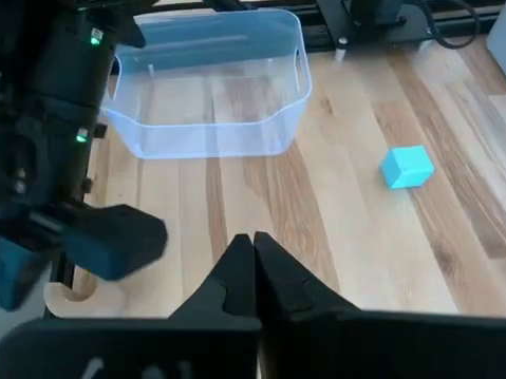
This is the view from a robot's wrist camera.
The cuboid near (407, 167) lies ahead of the gripper tips, along the gripper axis, by 0.202 m.
The left-right offset of the cuboid near (407, 167) with respect to the end effector is 0.165 m right.
